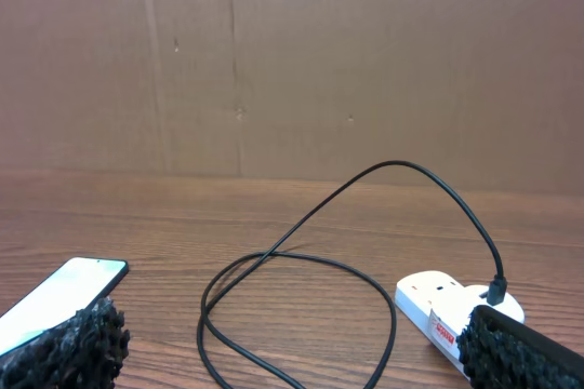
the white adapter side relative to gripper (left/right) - right
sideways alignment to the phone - left: 231 mm
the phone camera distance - 378 mm
